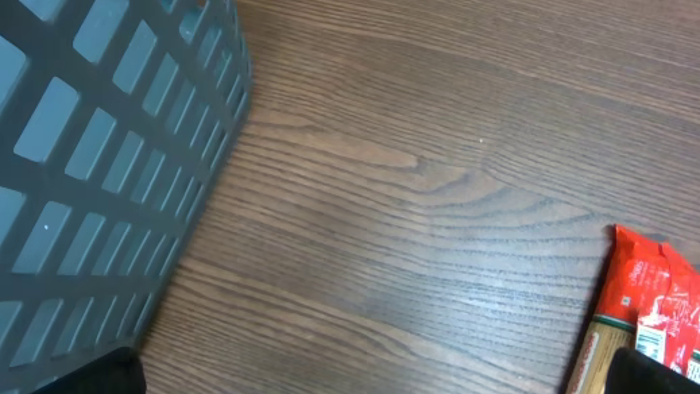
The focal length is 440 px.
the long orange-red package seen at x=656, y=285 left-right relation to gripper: right
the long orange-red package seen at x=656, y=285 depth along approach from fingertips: 157 millimeters
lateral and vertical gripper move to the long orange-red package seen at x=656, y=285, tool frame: 182 millimeters right; 87 millimeters down
